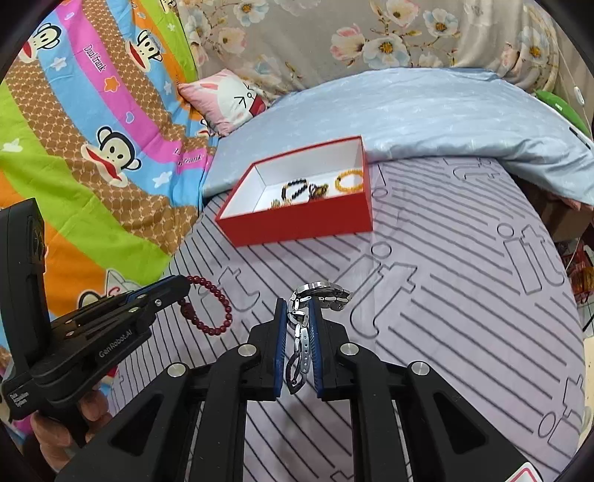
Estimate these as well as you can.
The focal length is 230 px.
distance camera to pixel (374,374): 0.06 m
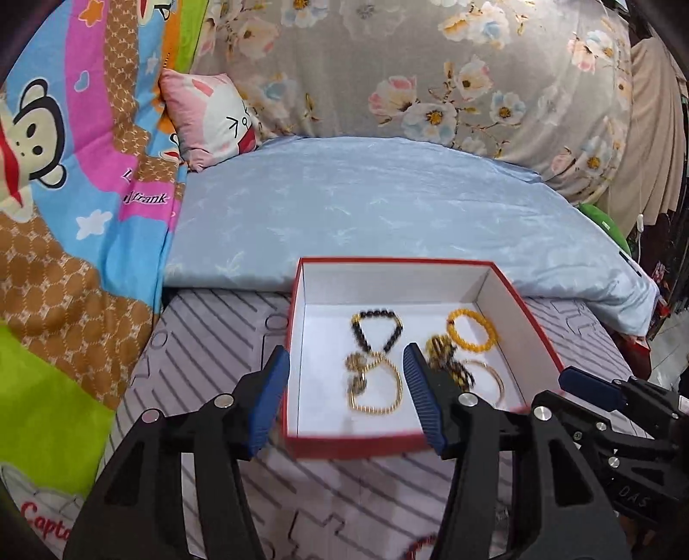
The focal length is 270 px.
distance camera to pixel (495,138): 0.87 m
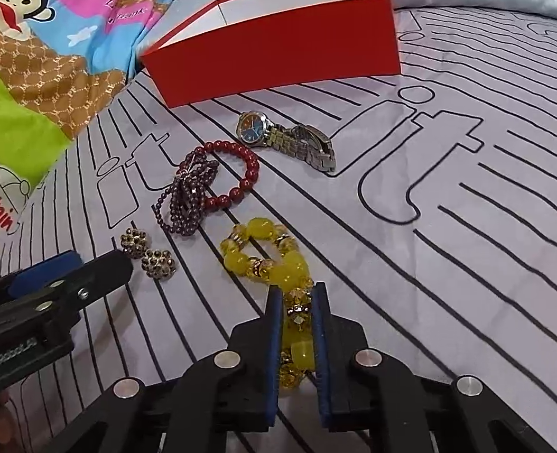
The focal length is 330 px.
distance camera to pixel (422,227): 0.14 m
